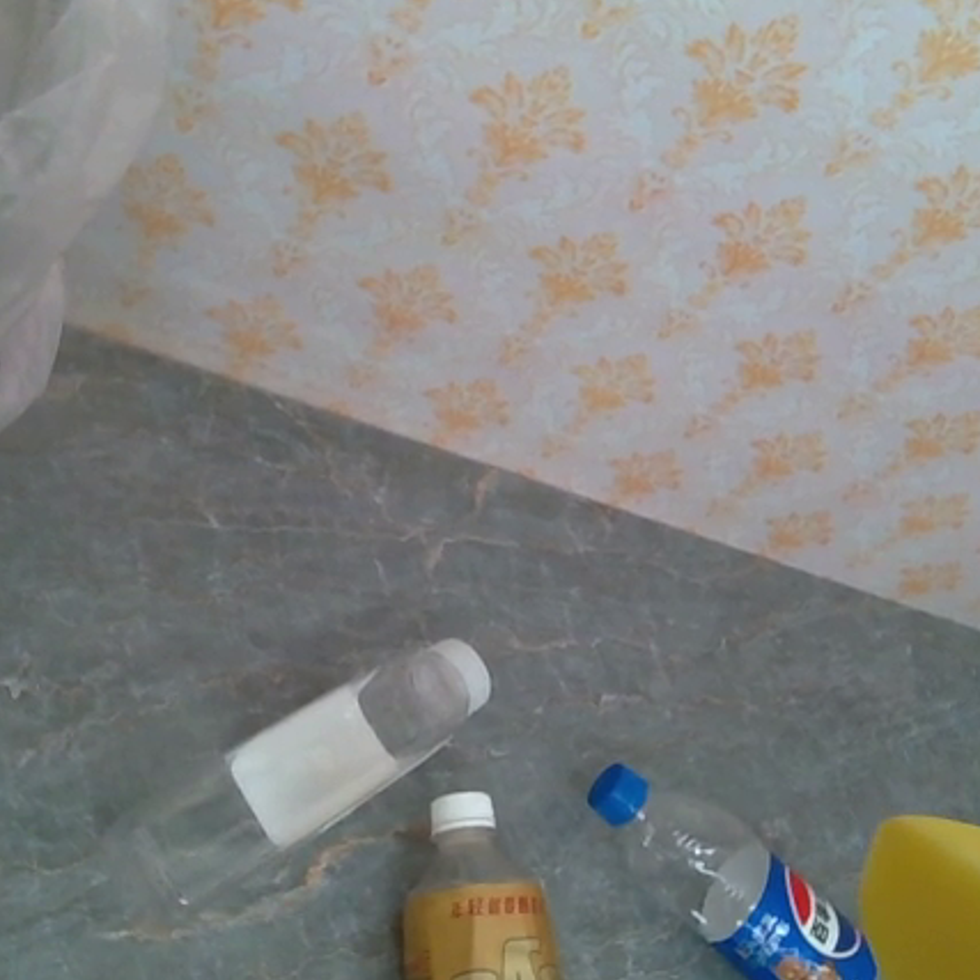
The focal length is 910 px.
Question: In the camera's view, would moving the gripper a little to the right bring it sideways nearer to the Pepsi bottle near <717, 875>?
Answer: yes

Question: If the gripper drifted off the Pepsi bottle near <717, 875> and ended up over the tan bottle near <483, 969>, which way did it drift, left or right?
Answer: left

